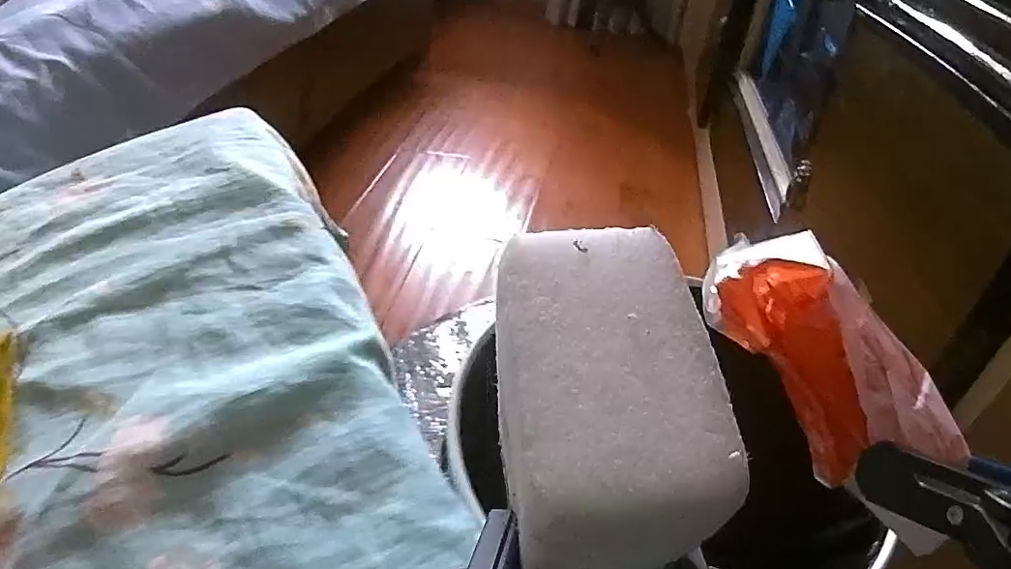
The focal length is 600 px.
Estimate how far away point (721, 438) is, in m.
0.075
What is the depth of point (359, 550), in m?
0.150
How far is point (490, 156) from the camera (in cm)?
129.7
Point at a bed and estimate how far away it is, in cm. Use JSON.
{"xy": [127, 17], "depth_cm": 47.5}
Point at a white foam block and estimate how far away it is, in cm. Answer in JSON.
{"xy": [610, 405], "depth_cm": 7.6}
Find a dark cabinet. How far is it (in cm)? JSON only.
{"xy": [948, 144], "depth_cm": 32.4}
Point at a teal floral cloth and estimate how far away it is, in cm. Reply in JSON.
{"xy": [157, 356], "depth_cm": 18.1}
